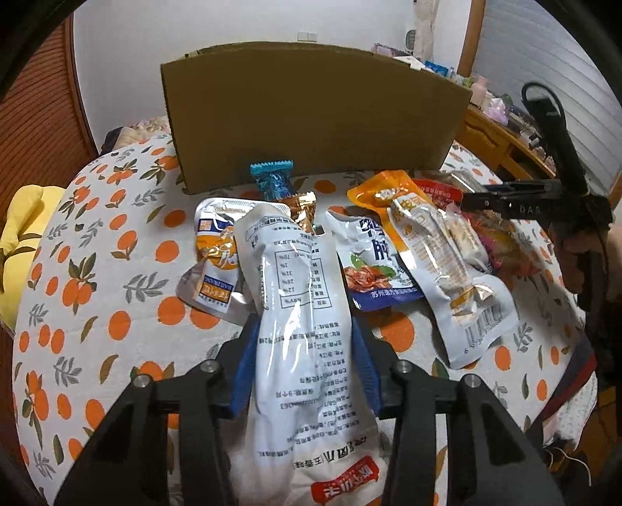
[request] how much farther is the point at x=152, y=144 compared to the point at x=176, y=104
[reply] Measured from the camera, the point at x=152, y=144 sits behind the point at x=176, y=104 by 5.4 inches.
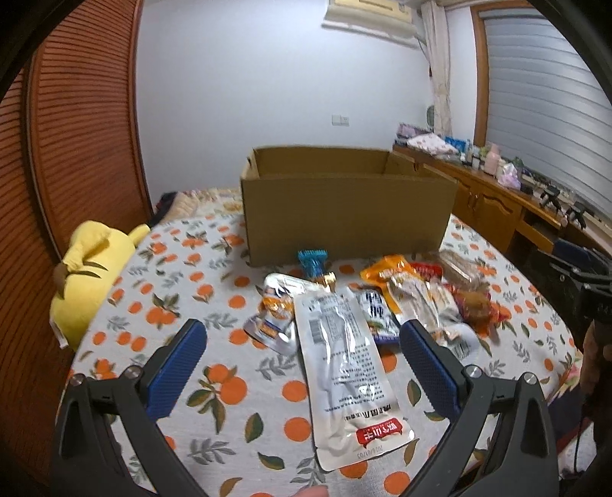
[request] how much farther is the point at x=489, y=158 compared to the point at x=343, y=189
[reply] Measured from the camera, the point at x=489, y=158 sits behind the point at x=343, y=189 by 37.6 inches.
